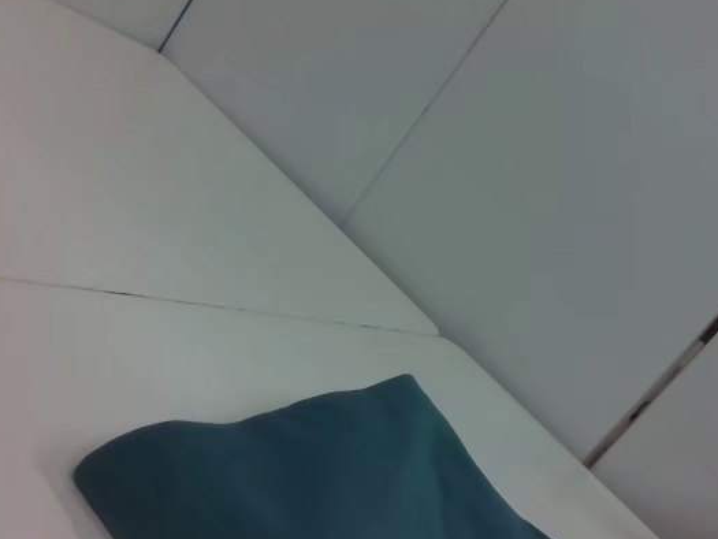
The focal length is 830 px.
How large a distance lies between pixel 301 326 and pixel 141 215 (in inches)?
5.69

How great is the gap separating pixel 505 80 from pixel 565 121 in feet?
0.271

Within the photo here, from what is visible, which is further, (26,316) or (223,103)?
(223,103)

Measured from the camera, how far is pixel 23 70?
0.715 meters

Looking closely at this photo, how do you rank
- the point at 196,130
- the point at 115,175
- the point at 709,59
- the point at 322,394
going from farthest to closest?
the point at 196,130
the point at 709,59
the point at 115,175
the point at 322,394

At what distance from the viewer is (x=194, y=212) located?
2.270ft

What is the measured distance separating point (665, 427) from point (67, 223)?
0.569 m

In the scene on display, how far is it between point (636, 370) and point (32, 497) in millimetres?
630

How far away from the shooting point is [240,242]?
2.308 ft

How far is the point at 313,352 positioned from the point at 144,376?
0.193 m

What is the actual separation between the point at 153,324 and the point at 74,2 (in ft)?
2.193

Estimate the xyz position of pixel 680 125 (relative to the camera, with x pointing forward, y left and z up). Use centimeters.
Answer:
(80.2, -30.4, 13.7)

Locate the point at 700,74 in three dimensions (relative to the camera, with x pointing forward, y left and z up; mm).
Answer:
(796, -321, 183)

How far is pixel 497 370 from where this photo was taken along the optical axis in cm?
87.2

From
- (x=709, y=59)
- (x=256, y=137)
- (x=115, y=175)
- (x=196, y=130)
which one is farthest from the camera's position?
(x=256, y=137)

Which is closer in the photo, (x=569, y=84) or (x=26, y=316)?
(x=26, y=316)

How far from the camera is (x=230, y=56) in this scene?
1085 millimetres

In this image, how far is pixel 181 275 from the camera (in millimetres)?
567

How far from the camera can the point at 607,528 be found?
70.0cm

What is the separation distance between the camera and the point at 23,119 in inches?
24.55

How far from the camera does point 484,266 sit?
0.890m

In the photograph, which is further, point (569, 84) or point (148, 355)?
point (569, 84)

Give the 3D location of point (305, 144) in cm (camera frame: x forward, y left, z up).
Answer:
(101.9, 6.5, 15.4)
